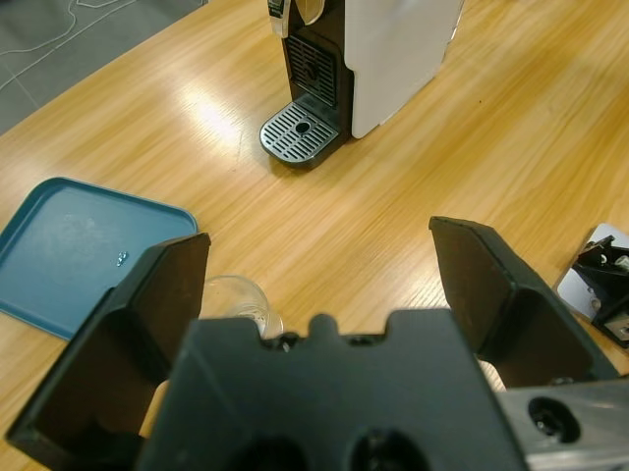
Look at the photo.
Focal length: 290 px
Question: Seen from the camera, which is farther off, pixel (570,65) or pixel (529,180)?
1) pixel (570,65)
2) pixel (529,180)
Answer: 1)

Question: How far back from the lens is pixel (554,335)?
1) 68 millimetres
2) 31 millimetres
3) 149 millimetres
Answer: 1)

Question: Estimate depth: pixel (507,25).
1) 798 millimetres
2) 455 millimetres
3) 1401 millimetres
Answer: 2)

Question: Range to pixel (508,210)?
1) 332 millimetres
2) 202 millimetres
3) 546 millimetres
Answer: 1)

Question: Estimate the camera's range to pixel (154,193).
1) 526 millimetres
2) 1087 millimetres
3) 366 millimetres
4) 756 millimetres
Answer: 3)

